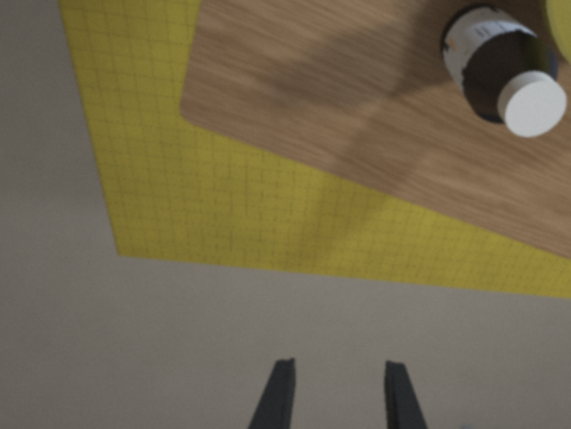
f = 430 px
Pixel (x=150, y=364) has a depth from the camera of 68.8 inches.
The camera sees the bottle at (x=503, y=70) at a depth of 8.4 inches.
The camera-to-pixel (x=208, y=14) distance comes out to 12.2 inches.
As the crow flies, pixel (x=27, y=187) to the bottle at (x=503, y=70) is 52.2 inches.
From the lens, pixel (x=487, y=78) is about 8.6 inches away.
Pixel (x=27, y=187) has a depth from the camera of 50.0 inches.
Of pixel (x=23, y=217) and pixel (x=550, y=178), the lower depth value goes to pixel (x=550, y=178).
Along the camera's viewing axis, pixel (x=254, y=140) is 14.4 inches out.
